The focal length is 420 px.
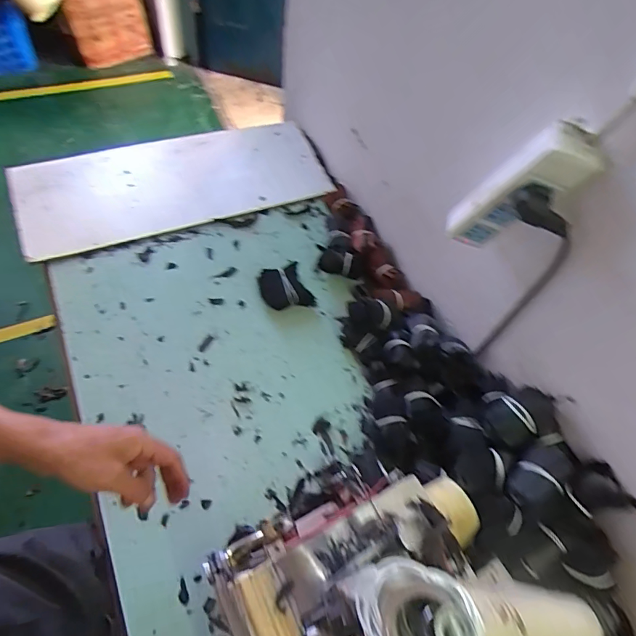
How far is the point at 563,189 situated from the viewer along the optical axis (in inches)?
15.80

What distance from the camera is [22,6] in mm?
1668

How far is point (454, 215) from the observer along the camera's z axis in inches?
19.66

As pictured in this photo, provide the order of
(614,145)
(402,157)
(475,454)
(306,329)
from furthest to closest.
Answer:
(402,157) → (306,329) → (475,454) → (614,145)

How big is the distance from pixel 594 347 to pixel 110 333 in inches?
25.18

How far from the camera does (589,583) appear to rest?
19.43 inches

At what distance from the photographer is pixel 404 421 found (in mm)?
574

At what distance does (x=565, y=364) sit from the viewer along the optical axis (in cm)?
50.1

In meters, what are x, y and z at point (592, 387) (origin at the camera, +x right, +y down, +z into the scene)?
(0.315, 0.080, 0.488)

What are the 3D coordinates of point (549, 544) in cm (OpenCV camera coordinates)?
(26.4, 25.9, 48.6)

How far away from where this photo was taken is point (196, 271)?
70.2 centimetres

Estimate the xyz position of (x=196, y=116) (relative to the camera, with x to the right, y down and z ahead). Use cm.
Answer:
(-53.4, -88.5, 186.7)

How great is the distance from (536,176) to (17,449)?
20.60 inches

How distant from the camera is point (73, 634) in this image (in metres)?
0.445

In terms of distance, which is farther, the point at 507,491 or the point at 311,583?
the point at 507,491

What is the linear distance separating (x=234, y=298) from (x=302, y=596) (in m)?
0.433

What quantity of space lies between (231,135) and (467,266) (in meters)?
0.563

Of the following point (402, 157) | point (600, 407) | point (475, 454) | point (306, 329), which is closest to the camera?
point (600, 407)

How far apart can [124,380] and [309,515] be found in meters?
0.316

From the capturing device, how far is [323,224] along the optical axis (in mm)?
799

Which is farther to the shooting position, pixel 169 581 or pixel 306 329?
pixel 306 329

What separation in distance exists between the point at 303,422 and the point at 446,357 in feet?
0.742

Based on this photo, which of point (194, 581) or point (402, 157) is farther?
point (402, 157)
